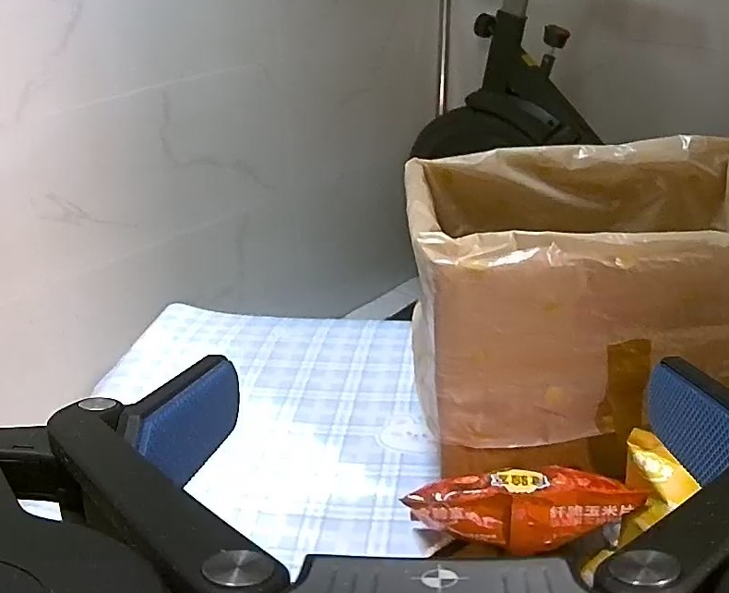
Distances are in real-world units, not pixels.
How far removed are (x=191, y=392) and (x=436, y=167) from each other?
18.23 inches

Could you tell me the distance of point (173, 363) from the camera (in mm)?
731

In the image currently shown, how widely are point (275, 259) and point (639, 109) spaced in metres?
0.926

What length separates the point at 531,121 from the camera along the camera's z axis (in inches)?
54.52

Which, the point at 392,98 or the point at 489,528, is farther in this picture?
the point at 392,98

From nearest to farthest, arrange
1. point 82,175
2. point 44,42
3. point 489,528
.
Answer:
1. point 489,528
2. point 44,42
3. point 82,175

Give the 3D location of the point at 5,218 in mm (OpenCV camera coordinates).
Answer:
(-651, -117, 1117)

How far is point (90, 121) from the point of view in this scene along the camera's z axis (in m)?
1.187

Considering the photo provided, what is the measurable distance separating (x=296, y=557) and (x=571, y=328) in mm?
260

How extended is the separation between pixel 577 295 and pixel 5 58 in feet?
3.544

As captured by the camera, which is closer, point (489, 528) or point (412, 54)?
point (489, 528)

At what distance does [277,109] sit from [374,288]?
57.0cm

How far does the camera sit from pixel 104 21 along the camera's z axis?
1.145 m

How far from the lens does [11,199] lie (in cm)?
111.6

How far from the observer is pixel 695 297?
37.1 cm

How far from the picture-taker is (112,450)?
87 mm

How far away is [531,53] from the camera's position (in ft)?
4.795

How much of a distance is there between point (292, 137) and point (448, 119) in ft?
1.203

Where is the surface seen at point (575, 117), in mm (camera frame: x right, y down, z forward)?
(431, -362, 1328)

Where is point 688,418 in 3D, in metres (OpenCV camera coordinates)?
(0.058, 0.024, 0.113)

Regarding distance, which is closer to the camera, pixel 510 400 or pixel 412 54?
pixel 510 400

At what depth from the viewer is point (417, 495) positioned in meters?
0.411

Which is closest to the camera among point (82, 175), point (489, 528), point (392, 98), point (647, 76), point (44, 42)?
point (489, 528)
